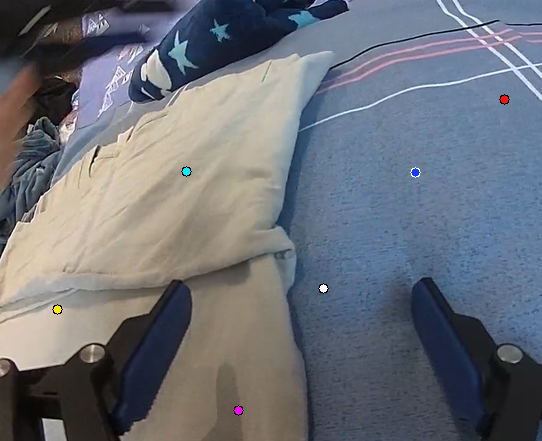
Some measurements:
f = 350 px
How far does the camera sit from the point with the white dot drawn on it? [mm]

135mm

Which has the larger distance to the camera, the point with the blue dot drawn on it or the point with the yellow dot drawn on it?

the point with the yellow dot drawn on it

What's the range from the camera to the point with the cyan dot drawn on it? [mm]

236mm

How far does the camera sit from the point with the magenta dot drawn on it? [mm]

113mm

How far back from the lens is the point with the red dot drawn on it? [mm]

148mm

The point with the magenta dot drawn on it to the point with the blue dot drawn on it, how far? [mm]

124mm

